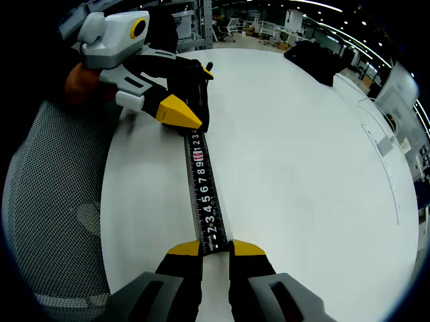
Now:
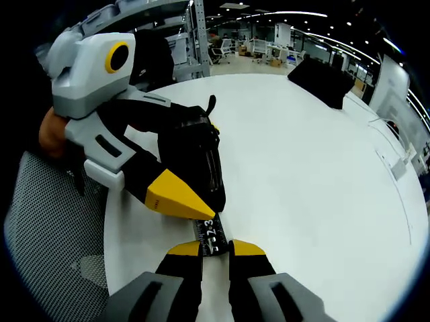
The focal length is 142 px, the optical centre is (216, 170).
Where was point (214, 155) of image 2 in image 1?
[202, 85]
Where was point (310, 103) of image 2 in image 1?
[299, 76]
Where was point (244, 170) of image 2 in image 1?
[228, 110]
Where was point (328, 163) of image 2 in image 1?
[306, 117]
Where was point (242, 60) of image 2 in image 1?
[248, 40]
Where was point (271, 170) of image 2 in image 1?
[251, 111]
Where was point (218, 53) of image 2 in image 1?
[224, 31]
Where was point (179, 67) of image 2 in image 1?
[183, 41]
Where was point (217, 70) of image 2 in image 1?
[221, 46]
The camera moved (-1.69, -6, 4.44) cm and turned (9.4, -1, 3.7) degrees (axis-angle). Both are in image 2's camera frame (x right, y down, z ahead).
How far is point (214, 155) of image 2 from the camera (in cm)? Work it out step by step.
Match in image 1: (202, 85)
Lens distortion: too large to triangulate
Estimated depth ~ 11.1 cm
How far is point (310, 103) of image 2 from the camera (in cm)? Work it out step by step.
Match in image 1: (299, 76)
Lens distortion: too large to triangulate
Estimated depth ~ 28.4 cm
